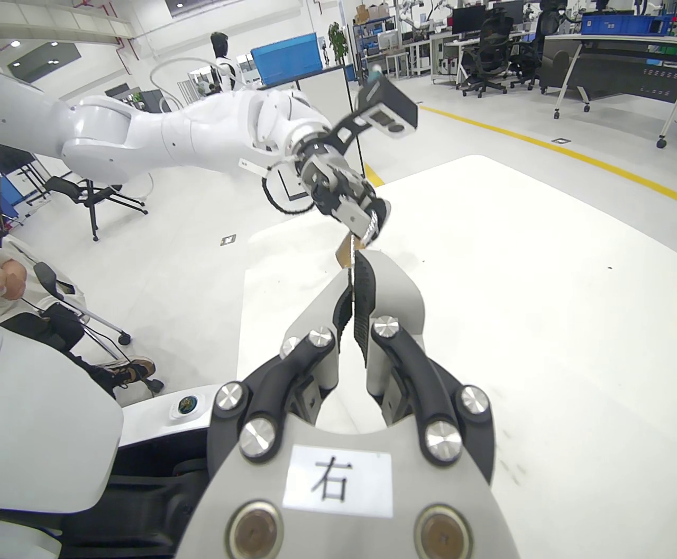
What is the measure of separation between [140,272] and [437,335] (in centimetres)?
308.9

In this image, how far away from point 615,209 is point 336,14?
6333 millimetres

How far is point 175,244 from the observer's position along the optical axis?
2690mm

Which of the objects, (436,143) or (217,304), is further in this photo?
(436,143)

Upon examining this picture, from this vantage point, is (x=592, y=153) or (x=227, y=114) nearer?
(x=227, y=114)

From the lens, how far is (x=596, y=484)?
0.167 metres

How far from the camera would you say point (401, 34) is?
507.5 centimetres

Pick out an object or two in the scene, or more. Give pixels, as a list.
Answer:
- padlock [346,249]

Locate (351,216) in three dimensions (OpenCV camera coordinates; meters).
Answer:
(0.007, -0.048, 0.256)

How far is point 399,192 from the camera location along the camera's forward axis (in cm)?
57.3

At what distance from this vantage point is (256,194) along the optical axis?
123.14 inches

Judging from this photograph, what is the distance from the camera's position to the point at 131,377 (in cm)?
121.5

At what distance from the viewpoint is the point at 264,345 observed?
1.164 ft

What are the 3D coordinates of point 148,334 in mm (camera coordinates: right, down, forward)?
(-1434, 511, 1725)

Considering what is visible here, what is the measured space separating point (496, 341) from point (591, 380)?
8.6cm

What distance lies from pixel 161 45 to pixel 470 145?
6442mm

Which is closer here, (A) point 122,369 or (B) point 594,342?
(B) point 594,342

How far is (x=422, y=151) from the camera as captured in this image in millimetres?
2771
